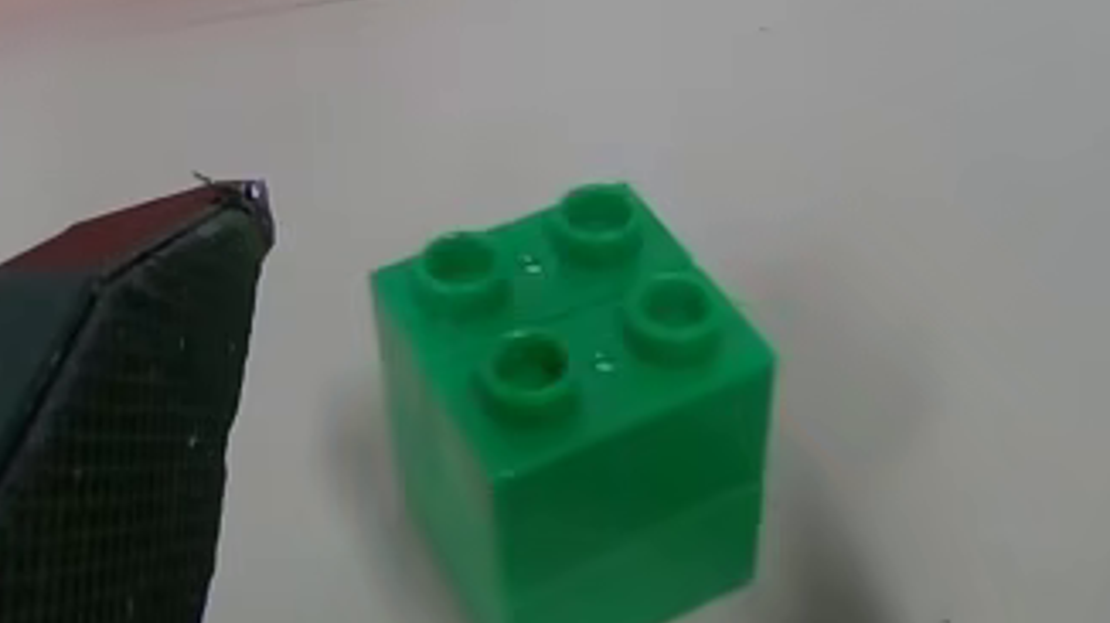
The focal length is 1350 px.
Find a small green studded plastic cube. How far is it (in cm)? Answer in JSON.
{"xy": [566, 427], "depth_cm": 12.4}
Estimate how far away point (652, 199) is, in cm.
20.1
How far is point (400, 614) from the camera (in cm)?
14.9
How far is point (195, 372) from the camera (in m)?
0.08
